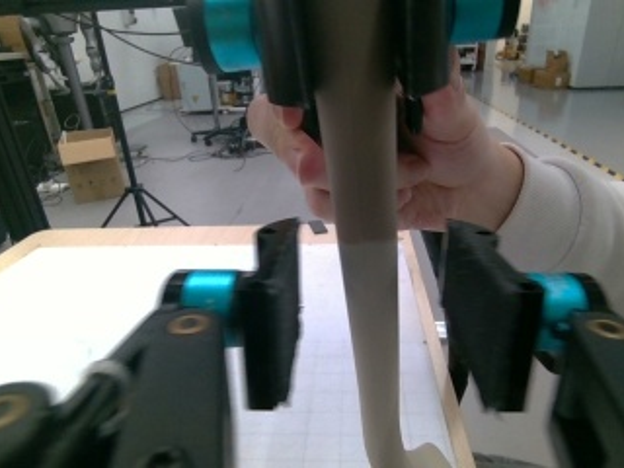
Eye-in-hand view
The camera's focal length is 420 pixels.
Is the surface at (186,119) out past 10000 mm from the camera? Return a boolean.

False

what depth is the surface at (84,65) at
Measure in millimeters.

3389 mm.

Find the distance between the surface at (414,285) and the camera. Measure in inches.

18.2 in.

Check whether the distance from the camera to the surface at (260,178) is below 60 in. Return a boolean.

False

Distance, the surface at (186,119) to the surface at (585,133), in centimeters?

393.9 cm.

